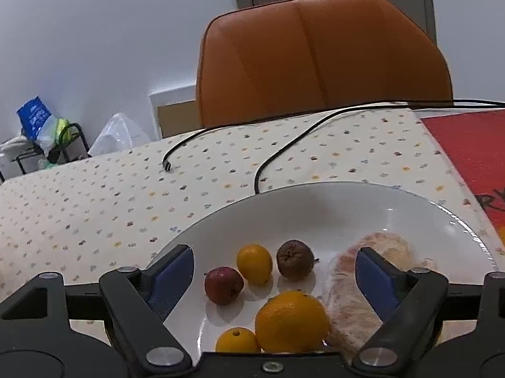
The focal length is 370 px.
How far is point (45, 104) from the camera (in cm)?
174.9
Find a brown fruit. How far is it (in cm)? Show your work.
Pixel: (295, 258)
Endpoints: (283, 243), (306, 278)
Apparent size = sqrt((306 - 283)**2 + (278 - 243)**2) = 42 px
Actual size ~ 2.7 cm
Depth = focal length * actual size / apparent size = 370 * 2.7 / 42 = 23.8 cm
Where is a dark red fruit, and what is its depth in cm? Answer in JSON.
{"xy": [222, 284], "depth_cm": 21.5}
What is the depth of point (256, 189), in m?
0.340
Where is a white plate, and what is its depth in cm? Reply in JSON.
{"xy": [339, 207], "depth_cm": 25.5}
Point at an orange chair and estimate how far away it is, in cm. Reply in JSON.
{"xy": [321, 58], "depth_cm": 64.7}
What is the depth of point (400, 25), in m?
0.619
